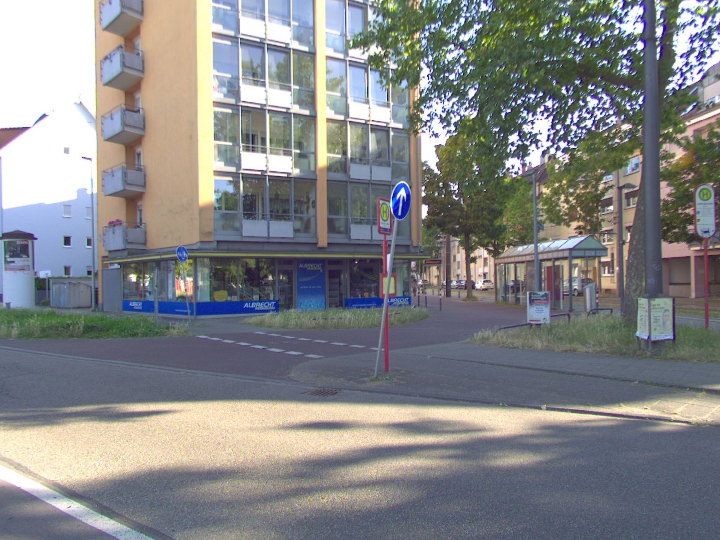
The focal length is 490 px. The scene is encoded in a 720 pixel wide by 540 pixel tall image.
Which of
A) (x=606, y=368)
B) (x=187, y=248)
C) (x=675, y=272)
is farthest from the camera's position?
(x=675, y=272)

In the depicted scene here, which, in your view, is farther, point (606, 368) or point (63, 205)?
point (63, 205)

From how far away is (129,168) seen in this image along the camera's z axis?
1001 inches

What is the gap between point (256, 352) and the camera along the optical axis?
11770 millimetres

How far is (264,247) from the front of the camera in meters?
20.9

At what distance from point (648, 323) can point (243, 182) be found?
16.5 metres

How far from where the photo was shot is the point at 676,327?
10.7 meters

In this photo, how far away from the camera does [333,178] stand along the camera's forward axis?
22.4 meters

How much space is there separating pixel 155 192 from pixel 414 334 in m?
14.9

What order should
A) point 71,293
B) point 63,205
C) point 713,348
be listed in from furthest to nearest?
point 63,205 > point 71,293 > point 713,348

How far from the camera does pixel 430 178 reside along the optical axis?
33019 mm

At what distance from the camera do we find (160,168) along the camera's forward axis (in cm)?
2263

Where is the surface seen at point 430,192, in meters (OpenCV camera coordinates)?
(4.52, -4.91, 32.45)

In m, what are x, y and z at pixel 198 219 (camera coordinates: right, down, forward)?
(-6.45, -1.93, 19.36)

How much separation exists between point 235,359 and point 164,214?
13.9m

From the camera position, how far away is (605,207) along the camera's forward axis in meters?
45.9

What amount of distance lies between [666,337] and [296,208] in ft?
54.0

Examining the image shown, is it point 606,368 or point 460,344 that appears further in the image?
point 460,344

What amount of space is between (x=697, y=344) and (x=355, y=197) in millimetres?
16172

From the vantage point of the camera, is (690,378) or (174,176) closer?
(690,378)

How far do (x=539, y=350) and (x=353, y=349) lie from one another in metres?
4.29

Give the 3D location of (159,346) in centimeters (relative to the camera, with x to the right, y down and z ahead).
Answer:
(-524, 195, 1263)

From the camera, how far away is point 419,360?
410 inches
